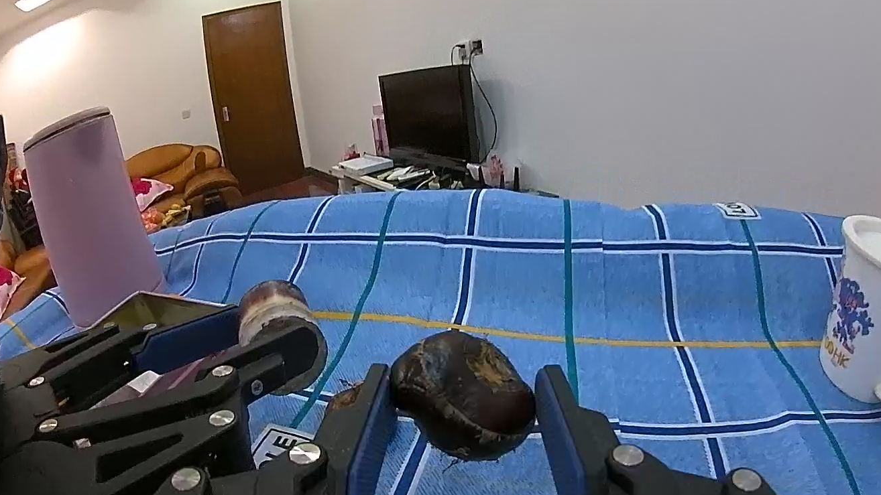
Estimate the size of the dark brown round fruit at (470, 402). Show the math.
Real span ≈ 4.1 cm
Endpoints: (415, 343), (514, 449)
Span in pixels = √((514 − 415)² + (449 − 343)²) = 145 px
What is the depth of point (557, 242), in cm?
30.6
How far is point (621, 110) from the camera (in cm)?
121.3
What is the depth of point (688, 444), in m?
0.171
